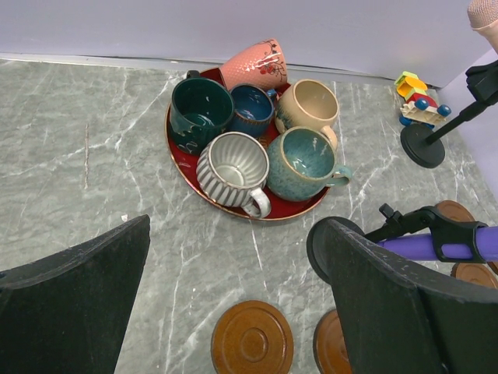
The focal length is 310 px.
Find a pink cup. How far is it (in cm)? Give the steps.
Location: (260, 66)
Edges: (225, 82), (283, 58)
Apparent size = √((283 − 225)² + (82 − 58)²) = 63 px
Physical size ≈ 10.2 cm
Distance from the camera = focal length × physical size ÷ apparent size = 310 × 10.2 ÷ 63 = 50.2 cm
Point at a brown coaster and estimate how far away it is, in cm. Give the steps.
Location: (251, 342)
Edges: (212, 337), (292, 337)
Apparent size = 292 − 212 = 80 px
Physical size ≈ 10.7 cm
Distance from the camera = focal length × physical size ÷ apparent size = 310 × 10.7 ÷ 80 = 41.5 cm
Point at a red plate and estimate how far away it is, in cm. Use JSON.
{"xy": [284, 209], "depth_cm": 48.2}
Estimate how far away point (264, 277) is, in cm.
43.8
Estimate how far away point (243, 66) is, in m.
0.500
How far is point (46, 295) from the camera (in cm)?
7.4
